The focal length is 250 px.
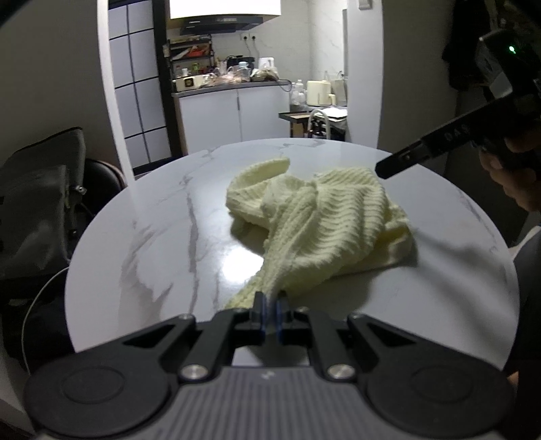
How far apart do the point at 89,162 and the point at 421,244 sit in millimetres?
807

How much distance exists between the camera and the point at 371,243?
179 mm

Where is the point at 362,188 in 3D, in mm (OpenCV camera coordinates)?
(88, -46, 217)

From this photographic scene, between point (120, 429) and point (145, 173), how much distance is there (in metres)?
2.681

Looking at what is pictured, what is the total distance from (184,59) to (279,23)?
1095mm

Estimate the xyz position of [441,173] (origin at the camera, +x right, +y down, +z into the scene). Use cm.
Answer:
(134.9, -50.3, 155.0)

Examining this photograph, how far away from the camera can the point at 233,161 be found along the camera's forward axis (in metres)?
0.421

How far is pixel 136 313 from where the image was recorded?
17.2 centimetres

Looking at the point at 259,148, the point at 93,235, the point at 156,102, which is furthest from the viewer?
the point at 156,102

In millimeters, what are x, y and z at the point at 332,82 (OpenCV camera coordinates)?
(609, -1478, 1974)

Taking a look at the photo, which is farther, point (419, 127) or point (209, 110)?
point (209, 110)

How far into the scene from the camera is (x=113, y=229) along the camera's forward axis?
0.271m

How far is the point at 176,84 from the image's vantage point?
166.3cm

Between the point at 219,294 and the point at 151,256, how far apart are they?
0.301 feet

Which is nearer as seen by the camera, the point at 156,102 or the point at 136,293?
the point at 136,293

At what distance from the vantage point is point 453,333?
0.138 meters

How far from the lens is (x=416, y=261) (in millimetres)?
204

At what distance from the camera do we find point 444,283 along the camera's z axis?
0.178 meters

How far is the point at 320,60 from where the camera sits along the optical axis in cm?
215.8

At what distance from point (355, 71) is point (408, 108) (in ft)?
1.178

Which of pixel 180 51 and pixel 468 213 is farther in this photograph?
pixel 180 51

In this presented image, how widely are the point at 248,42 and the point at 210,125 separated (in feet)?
3.543

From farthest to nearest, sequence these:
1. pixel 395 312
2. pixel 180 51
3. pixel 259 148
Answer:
1. pixel 180 51
2. pixel 259 148
3. pixel 395 312
